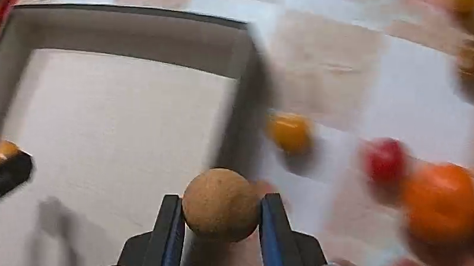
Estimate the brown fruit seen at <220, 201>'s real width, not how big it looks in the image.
24 mm

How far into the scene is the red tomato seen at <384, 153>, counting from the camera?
159 mm

